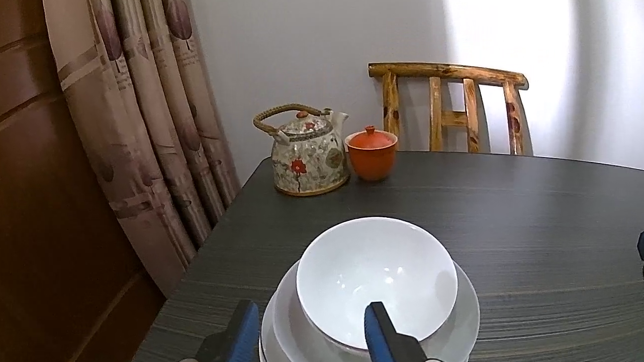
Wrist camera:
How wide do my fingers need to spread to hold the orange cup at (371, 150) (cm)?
About 7.9 cm across.

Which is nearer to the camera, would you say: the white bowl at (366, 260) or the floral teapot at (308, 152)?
Closer: the white bowl

